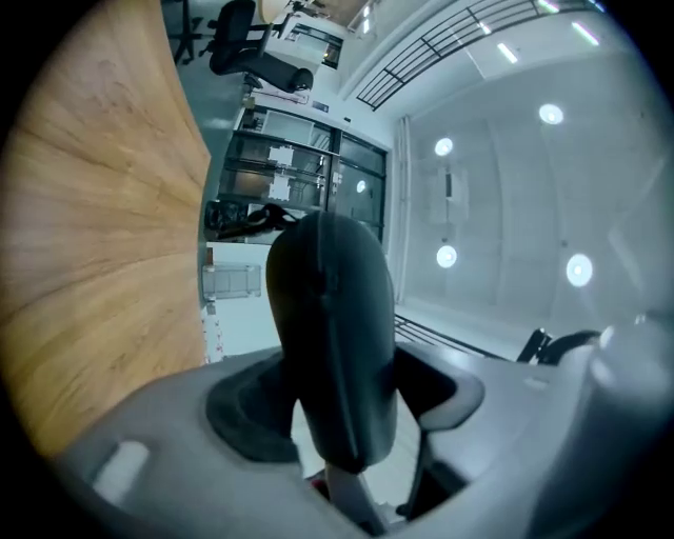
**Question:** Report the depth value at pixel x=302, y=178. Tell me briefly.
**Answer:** The depth is 338 cm.

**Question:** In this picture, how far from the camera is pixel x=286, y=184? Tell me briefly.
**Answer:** Looks like 323 cm.

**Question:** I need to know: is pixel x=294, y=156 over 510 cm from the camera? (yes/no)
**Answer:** No

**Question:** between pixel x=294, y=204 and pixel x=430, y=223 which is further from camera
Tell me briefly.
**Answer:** It's pixel x=430, y=223.

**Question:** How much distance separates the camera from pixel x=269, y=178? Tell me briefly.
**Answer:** Its depth is about 301 cm.

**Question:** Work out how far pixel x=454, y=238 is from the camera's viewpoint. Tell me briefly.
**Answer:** That's 358 cm.

